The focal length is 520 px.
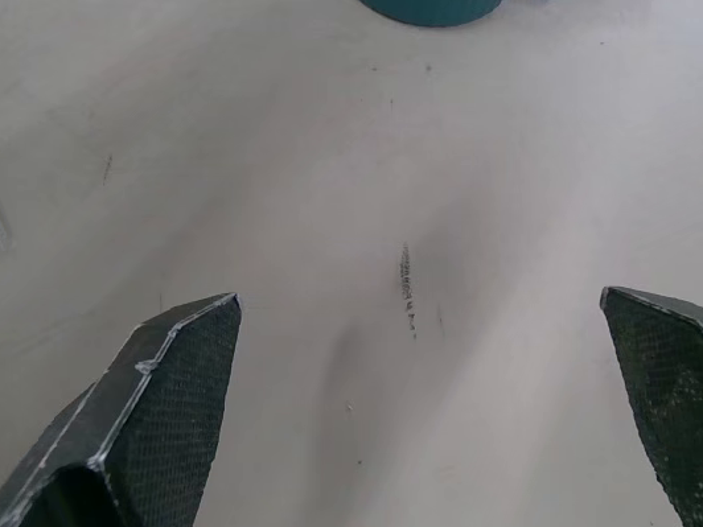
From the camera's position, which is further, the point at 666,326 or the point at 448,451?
the point at 448,451

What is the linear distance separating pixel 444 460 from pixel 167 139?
129 millimetres

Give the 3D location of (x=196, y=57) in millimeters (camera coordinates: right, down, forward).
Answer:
(-55, -74, 186)

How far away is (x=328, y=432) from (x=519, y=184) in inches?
3.95

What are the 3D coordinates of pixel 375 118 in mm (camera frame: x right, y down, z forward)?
(9, -50, 179)

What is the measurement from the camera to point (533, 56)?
19.5 cm

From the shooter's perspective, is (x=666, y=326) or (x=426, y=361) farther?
(x=426, y=361)

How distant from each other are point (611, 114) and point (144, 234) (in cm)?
16.7

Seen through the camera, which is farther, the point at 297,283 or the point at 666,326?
the point at 297,283

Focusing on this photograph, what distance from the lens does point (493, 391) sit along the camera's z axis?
143 mm

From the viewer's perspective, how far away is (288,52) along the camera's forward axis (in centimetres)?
18.9

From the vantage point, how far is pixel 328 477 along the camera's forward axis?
131mm

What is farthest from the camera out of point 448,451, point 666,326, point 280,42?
point 280,42

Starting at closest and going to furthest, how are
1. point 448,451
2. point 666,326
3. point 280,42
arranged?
point 666,326 → point 448,451 → point 280,42

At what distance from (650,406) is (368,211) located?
10.0 cm

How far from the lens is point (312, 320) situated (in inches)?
5.84

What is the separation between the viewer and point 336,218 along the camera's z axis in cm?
16.2

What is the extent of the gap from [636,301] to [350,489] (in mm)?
82

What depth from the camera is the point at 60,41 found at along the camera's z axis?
0.186m

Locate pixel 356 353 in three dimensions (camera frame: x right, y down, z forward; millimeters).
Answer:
(1, 25, 145)

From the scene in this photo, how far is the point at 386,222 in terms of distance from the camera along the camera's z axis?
16.3 cm

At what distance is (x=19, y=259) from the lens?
0.496 ft

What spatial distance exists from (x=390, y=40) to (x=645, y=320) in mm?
148
